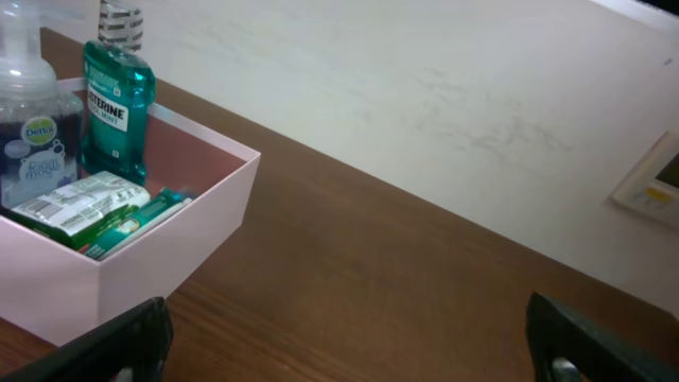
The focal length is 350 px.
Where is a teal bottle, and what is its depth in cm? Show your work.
Location: (119, 73)
Edge pixels: (88, 93), (154, 94)
Apparent span = √((154 − 88)² + (94 − 93)²) = 66 px
Physical span ≈ 6.1 cm
Distance from the camera = focal length × physical span / apparent span = 350 × 6.1 / 66 = 32.3 cm
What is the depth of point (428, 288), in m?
0.412
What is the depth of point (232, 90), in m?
0.636
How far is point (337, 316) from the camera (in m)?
0.324
